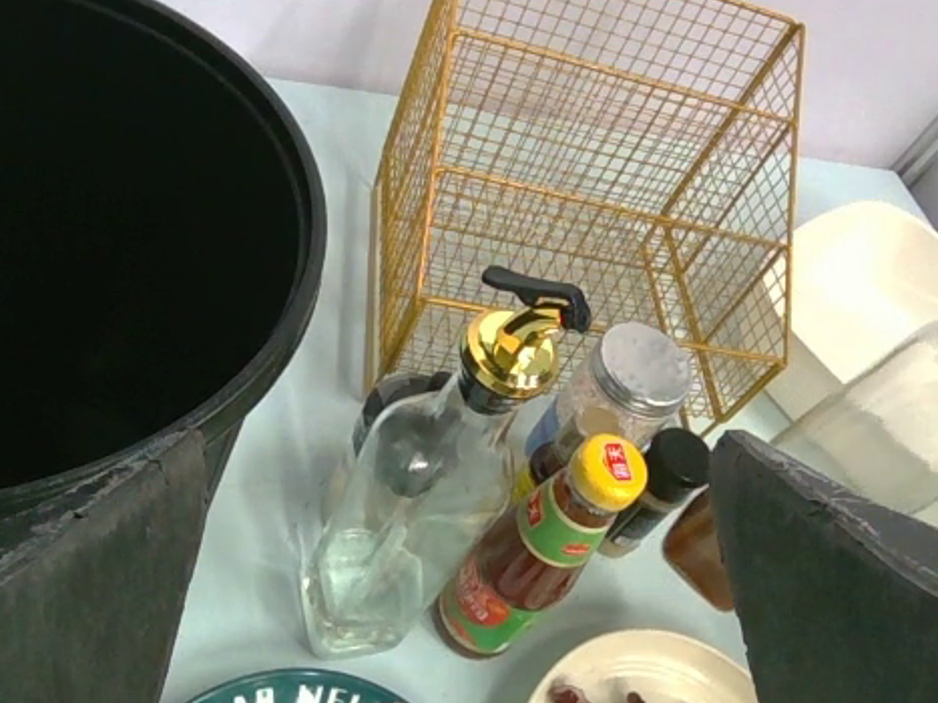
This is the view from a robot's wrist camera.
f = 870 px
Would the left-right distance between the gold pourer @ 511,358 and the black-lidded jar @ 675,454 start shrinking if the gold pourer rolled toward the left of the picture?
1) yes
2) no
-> 2)
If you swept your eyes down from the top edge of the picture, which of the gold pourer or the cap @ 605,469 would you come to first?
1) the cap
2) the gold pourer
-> 2)
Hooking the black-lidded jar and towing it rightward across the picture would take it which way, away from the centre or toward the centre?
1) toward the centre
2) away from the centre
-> 2)
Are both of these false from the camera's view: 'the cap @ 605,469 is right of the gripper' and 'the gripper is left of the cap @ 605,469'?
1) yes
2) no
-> 2)
